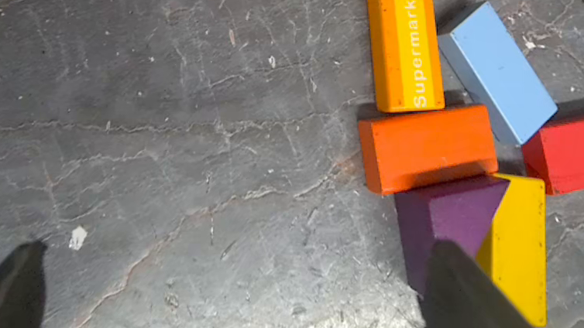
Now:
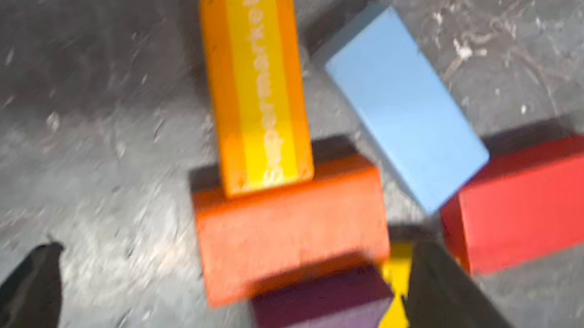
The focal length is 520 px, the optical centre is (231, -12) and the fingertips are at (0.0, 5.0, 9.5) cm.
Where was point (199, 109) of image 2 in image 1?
[363, 63]
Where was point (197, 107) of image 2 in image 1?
[362, 62]
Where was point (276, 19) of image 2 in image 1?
out of view
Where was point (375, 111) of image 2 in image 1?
[482, 66]
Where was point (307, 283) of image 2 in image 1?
[444, 182]
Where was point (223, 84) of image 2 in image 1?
[390, 34]
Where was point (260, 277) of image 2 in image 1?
[412, 174]
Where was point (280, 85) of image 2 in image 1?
[424, 41]
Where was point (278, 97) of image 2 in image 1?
[422, 48]
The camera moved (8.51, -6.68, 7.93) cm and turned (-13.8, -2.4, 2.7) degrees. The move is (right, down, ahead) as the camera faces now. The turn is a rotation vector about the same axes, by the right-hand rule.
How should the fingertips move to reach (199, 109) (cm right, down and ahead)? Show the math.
In image 1: (363, 63)
Lens distortion: small
With the camera's turn undone = (363, 63) rotated by (13.8, 2.4, -2.7) degrees = (386, -70)
Disparity in x = 386 - 199 = 187 px
Pixels from centre = 386 - 231 = 155 px
Depth = (focal length · move right - pixels from centre · move ahead) / disparity = (520 · 8.51 - 155 · 7.93) / 187 = (4425.2 - 1229.15) / 187 = 3196.05 / 187 = 17.1 cm
Right of the camera ≈ -1.1 cm
Down from the camera ≈ 3.7 cm
From the fingertips = (right, down, depth) - fingertips = (-1.1, 3.7, 17.1) - (0.0, 5.0, 9.5) = (-1.1, -1.3, 7.6) cm
Would the fingertips close on that exact spot? no
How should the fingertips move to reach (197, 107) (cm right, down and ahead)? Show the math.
In image 1: (362, 62)
Lens distortion: small
With the camera's turn undone = (362, 62) rotated by (13.8, 2.4, -2.7) degrees = (385, -71)
Disparity in x = 385 - 197 = 188 px
Pixels from centre = 385 - 231 = 154 px
Depth = (focal length · move right - pixels from centre · move ahead) / disparity = (520 · 8.51 - 154 · 7.93) / 188 = (4425.2 - 1221.22) / 188 = 3203.98 / 188 = 17.0 cm
Right of the camera ≈ -1.1 cm
Down from the camera ≈ 3.7 cm
From the fingertips = (right, down, depth) - fingertips = (-1.1, 3.7, 17.0) - (0.0, 5.0, 9.5) = (-1.1, -1.3, 7.5) cm
Would the fingertips close on that exact spot? no
